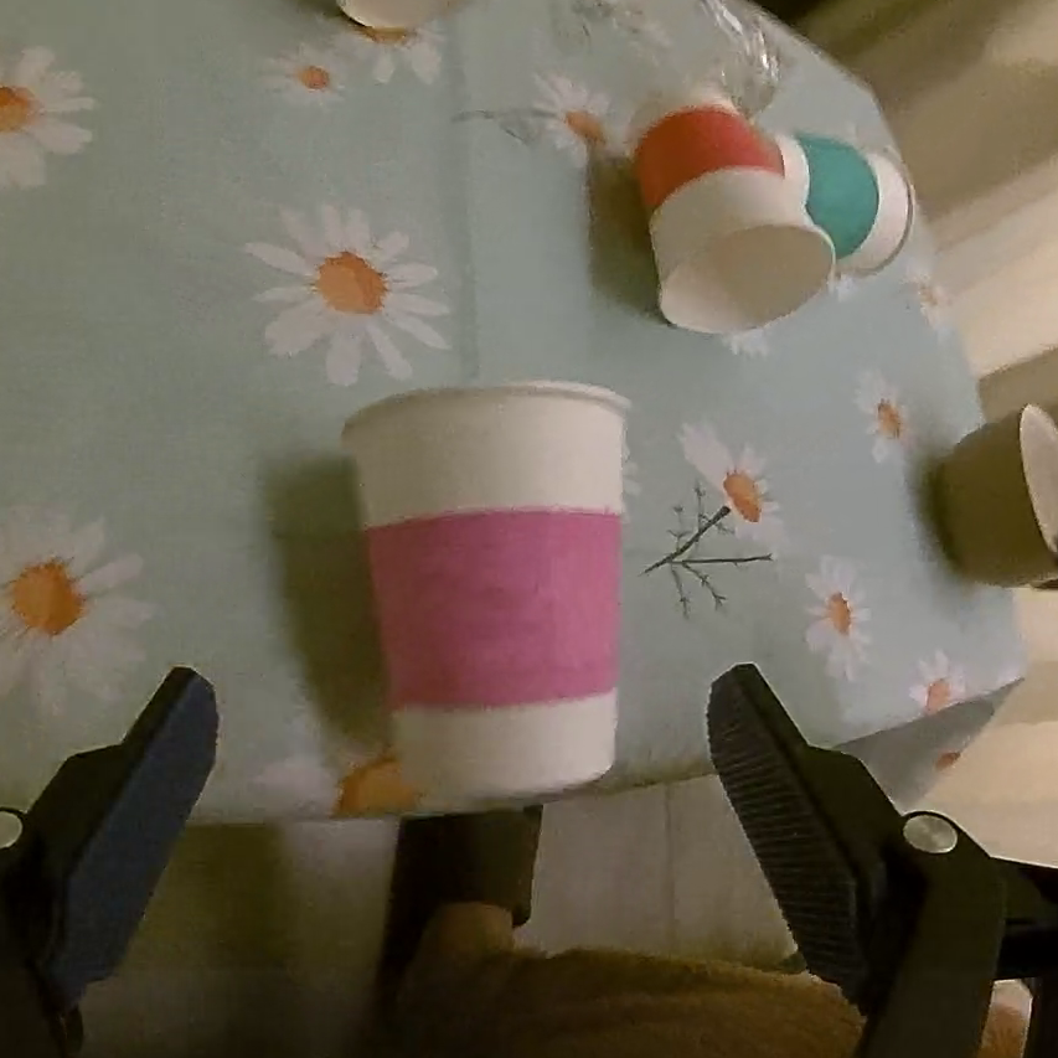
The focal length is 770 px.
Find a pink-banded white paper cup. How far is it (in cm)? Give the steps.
Position in the image: (488, 491)
Edges: (482, 387), (515, 797)
Size in the image = sqrt((515 - 482)^2 + (797 - 387)^2) = 411 px
Real size: about 9.1 cm
Distance from the camera = focal length * real size / size in the image = 770 * 9.1 / 411 = 17.0 cm
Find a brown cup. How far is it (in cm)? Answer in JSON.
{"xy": [1005, 485], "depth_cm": 33.1}
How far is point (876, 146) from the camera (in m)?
0.504
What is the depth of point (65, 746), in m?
0.160
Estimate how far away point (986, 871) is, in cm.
6.2
